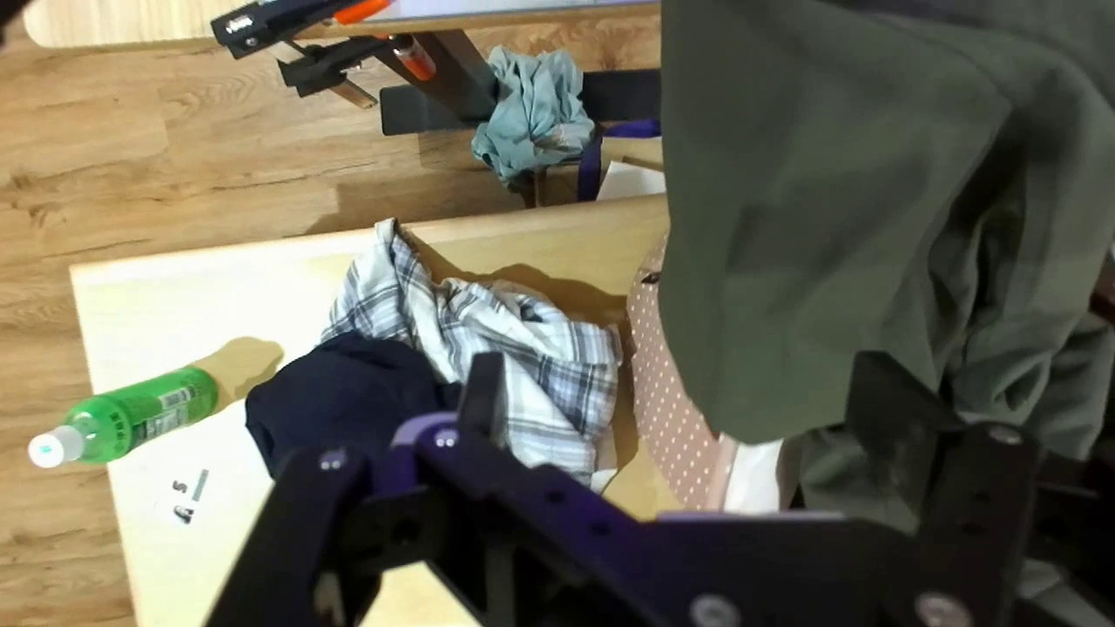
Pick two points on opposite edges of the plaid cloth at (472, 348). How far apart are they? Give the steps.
Actual size: about 33.0 cm
Edges: (344, 284), (610, 417)
Size in the image = sqrt((610 - 344)^2 + (417 - 284)^2) = 297 px
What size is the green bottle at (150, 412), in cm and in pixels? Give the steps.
Actual size: about 19.7 cm
Edges: (28, 453), (217, 390)
Size in the image = sqrt((217 - 28)^2 + (453 - 390)^2) = 199 px
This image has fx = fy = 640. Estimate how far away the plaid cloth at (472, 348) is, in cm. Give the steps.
Depth = focal length * actual size / size in the image = 640 * 33.0 / 297 = 71.1 cm
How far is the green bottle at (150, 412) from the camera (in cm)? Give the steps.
Depth = focal length * actual size / size in the image = 640 * 19.7 / 199 = 63.4 cm
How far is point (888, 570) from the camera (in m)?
0.085
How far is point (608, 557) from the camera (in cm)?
8.0
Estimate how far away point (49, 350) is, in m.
1.256
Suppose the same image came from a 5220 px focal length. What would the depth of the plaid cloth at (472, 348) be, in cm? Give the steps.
Depth = focal length * actual size / size in the image = 5220 * 33.0 / 297 = 580.0 cm
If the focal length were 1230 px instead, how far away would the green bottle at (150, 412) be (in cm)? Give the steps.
Depth = focal length * actual size / size in the image = 1230 * 19.7 / 199 = 121.8 cm
